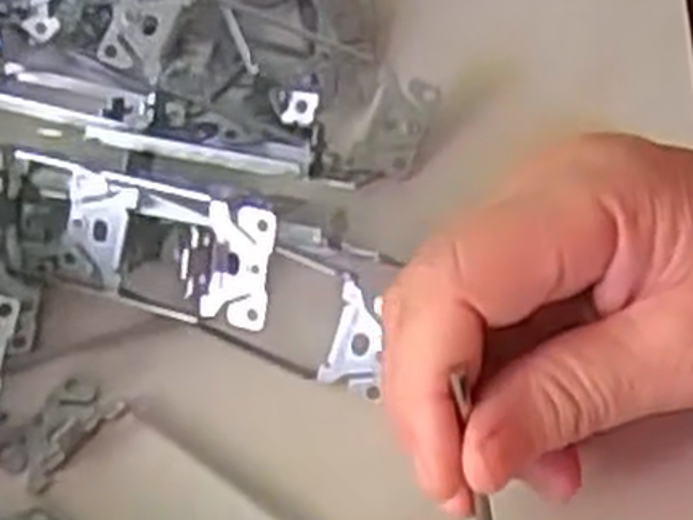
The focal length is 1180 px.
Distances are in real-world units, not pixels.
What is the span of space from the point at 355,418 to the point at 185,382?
5.1 centimetres

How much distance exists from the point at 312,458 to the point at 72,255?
0.09 metres

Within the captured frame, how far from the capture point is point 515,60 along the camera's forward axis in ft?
1.34

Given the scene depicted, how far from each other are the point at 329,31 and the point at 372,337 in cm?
13.0

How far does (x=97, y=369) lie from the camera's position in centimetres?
35.1

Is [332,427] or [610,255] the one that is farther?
[332,427]

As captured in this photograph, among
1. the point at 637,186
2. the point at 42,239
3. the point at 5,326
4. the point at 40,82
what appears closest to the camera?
the point at 637,186

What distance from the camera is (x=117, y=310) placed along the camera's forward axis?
1.173 ft

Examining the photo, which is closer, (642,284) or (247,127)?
(642,284)

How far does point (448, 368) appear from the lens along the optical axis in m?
0.27

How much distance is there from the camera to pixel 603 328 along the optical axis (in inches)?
10.93

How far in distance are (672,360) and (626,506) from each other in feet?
0.17

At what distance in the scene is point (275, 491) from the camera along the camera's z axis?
0.33 metres

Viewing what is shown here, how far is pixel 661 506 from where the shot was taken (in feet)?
0.99

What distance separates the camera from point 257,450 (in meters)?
0.33

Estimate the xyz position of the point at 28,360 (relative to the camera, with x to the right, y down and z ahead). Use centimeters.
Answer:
(-9.2, 2.9, 35.3)

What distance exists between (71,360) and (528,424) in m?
0.15

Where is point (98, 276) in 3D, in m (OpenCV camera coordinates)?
(-0.072, 0.005, 0.353)

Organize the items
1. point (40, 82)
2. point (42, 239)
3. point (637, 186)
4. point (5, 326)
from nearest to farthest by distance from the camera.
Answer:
point (637, 186) < point (5, 326) < point (42, 239) < point (40, 82)

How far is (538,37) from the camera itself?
417 mm

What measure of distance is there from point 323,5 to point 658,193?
7.09 inches

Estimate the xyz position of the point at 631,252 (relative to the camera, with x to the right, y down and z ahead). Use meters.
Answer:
(0.066, -0.002, 0.271)

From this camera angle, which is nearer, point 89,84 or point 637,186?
point 637,186
